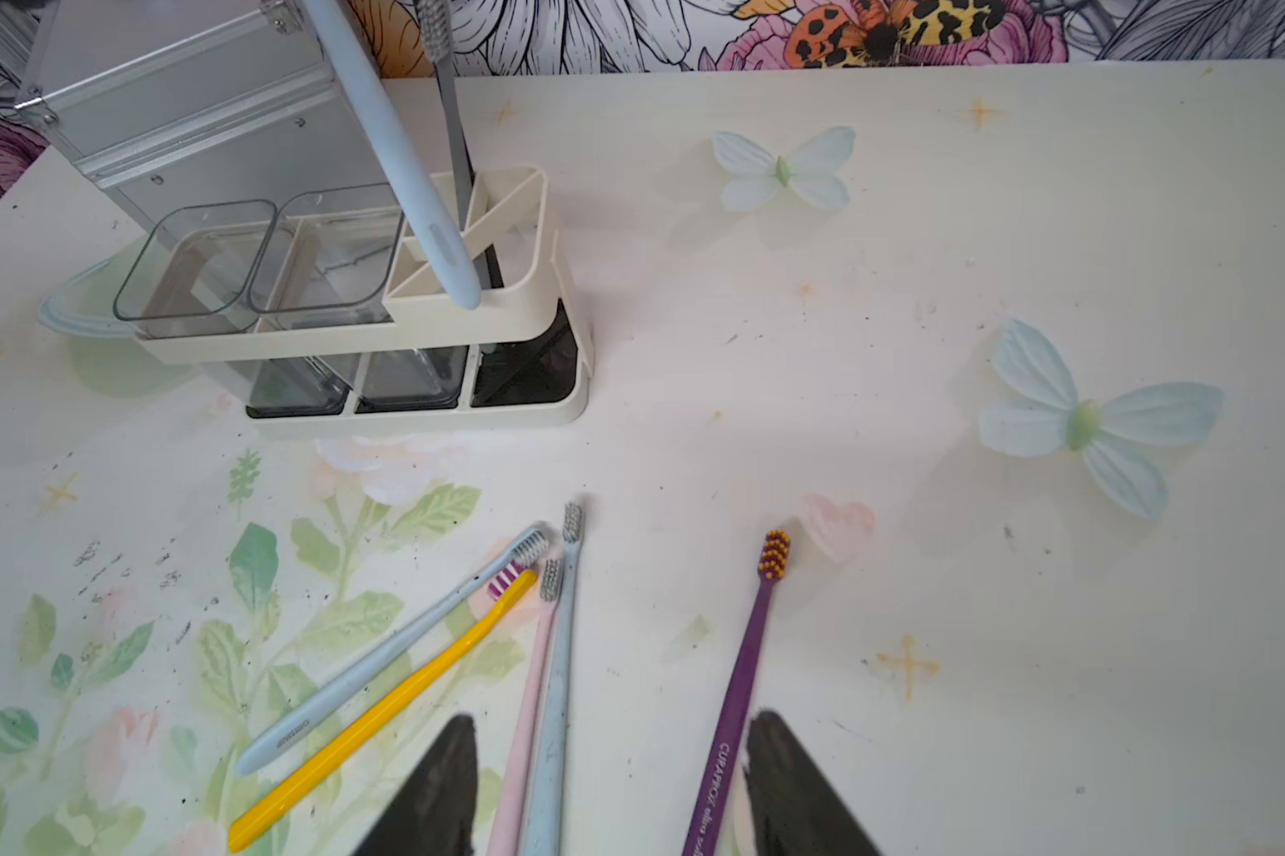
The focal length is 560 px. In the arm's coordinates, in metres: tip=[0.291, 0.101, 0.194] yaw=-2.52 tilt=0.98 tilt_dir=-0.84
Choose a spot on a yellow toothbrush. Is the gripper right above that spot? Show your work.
Yellow toothbrush: at (267, 812)
Going straight down, the gripper lands at: (682, 744)
Offset right in the picture ≈ -0.200 m
Offset up in the picture ≈ -0.028 m
Picture right, in the arm's axes = (cos(yaw), sin(yaw)) = (cos(-2.52), sin(-2.52)) = (-0.813, -0.582)
Picture up, in the arm's axes = (-sin(yaw), cos(yaw)) = (0.582, -0.813)
Move = offset right * picture right + offset up * picture up = -0.200 * (-0.813, -0.582) + (-0.028) * (0.582, -0.813) = (0.146, 0.139) m
Goal = tip + move = (0.291, 0.101) + (0.146, 0.139) = (0.437, 0.240) m
Distance to move = sqrt(0.146^2 + 0.139^2) = 0.202 m
Lined up (within 0.02 m)? 0.202 >= 0.02, so no
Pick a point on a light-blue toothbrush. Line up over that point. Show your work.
Light-blue toothbrush: at (528, 548)
Going straight down, the gripper lands at: (682, 744)
Offset right in the picture ≈ -0.079 m
Offset up in the picture ≈ 0.087 m
Picture right, in the arm's axes = (cos(yaw), sin(yaw)) = (cos(-2.52), sin(-2.52)) = (-0.813, -0.582)
Picture up, in the arm's axes = (-sin(yaw), cos(yaw)) = (0.582, -0.813)
Move = offset right * picture right + offset up * picture up = -0.079 * (-0.813, -0.582) + 0.087 * (0.582, -0.813) = (0.115, -0.025) m
Goal = tip + move = (0.291, 0.101) + (0.115, -0.025) = (0.406, 0.076) m
Distance to move = sqrt(0.115^2 + (-0.025)^2) = 0.118 m
Lined up to begin with (within 0.02 m)? 0.118 >= 0.02, so no
